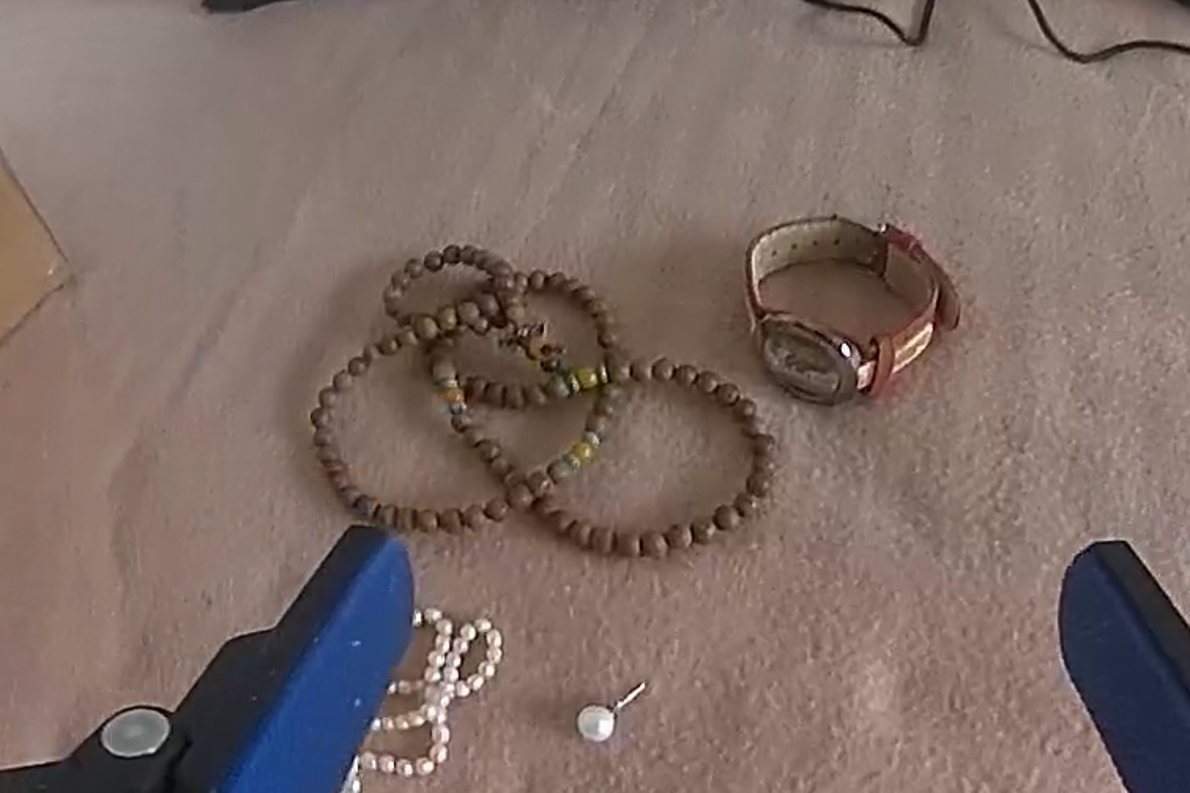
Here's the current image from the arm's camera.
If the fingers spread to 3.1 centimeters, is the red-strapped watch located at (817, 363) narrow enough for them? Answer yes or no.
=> No.
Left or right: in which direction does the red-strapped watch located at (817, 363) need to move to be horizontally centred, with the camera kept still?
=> Left.
